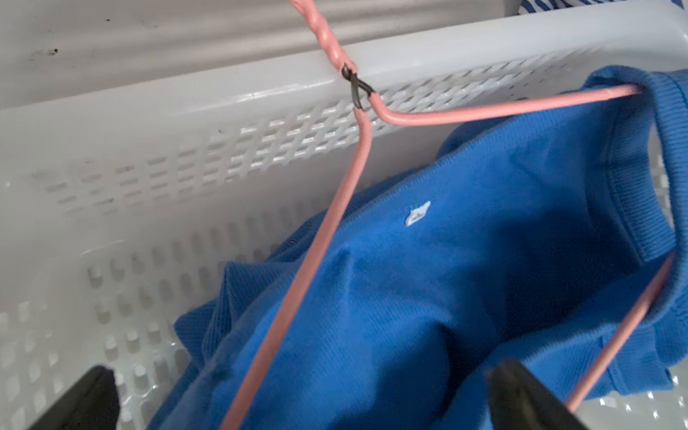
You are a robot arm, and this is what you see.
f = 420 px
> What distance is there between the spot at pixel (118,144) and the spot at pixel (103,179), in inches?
That's roughly 1.1 in.
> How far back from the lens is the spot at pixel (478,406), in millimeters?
Depth: 180 mm.
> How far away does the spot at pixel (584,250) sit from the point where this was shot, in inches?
I'd say 9.1 in.
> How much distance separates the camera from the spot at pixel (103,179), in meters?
That's 0.134 m.
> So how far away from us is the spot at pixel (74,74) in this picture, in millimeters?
The camera is 189 mm from the spot at pixel (74,74).
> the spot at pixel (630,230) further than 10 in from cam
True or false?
False
